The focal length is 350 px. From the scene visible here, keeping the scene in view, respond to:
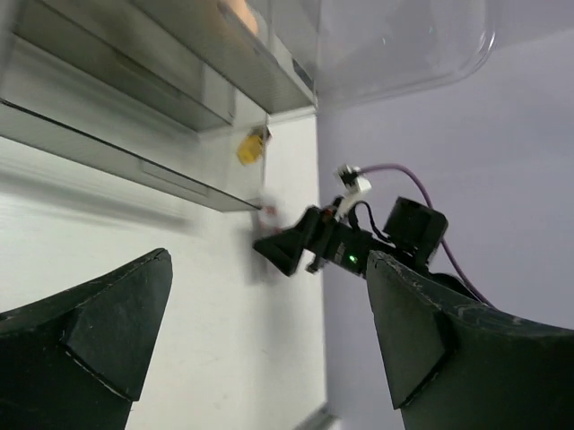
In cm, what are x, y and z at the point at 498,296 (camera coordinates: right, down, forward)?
(40.1, 14.3, 64.1)

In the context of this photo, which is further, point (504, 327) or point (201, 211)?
point (201, 211)

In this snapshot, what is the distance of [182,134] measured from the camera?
412 millimetres

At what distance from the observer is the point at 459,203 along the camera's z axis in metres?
0.691

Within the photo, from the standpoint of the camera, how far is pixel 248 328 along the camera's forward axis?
0.495 meters

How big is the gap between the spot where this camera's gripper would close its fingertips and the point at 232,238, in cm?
33.8

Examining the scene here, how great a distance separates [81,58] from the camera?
0.281 m

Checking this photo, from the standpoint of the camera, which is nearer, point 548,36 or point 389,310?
point 389,310

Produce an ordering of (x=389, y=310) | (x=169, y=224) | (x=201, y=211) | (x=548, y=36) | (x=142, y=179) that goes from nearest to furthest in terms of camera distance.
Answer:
(x=389, y=310)
(x=142, y=179)
(x=169, y=224)
(x=201, y=211)
(x=548, y=36)

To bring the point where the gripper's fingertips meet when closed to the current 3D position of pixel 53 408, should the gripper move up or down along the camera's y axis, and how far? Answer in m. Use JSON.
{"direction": "down", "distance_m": 0.025}

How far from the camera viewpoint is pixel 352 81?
0.350 meters

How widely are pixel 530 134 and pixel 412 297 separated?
2.358 feet

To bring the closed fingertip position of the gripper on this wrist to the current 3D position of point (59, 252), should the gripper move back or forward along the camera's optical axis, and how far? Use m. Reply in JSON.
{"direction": "forward", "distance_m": 0.127}

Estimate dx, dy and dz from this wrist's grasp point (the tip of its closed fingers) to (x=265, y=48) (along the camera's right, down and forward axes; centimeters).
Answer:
(-0.6, -14.9, 12.3)

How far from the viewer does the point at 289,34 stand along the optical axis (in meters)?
0.316

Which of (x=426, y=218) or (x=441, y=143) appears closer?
(x=426, y=218)

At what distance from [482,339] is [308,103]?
1.031 feet

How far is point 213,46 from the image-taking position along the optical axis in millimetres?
262

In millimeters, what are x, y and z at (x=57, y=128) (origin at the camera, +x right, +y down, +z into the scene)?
(-121, -49, 190)

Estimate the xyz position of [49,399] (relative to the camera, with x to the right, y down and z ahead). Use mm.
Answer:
(-49, 38, 74)

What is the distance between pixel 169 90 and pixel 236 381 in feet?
1.183

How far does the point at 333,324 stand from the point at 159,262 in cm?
70.2

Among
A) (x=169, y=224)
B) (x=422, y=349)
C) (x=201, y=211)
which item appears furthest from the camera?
(x=201, y=211)

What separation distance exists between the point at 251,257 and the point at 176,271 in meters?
0.152

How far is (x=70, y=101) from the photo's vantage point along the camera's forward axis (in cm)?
29.5

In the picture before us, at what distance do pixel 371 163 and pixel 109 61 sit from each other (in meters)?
0.612

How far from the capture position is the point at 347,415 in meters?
0.744
